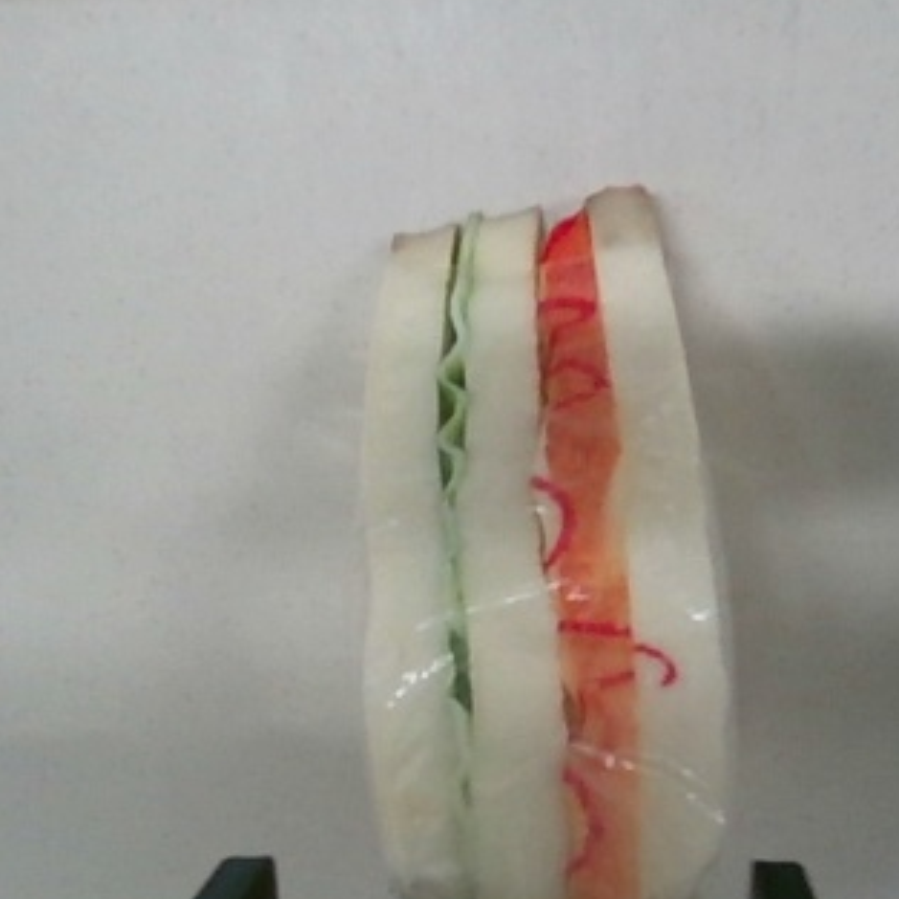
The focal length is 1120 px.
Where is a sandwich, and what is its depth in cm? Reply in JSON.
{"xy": [544, 705], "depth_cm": 14.7}
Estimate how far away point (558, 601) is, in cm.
15.4
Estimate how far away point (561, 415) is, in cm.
16.8
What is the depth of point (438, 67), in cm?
18.6
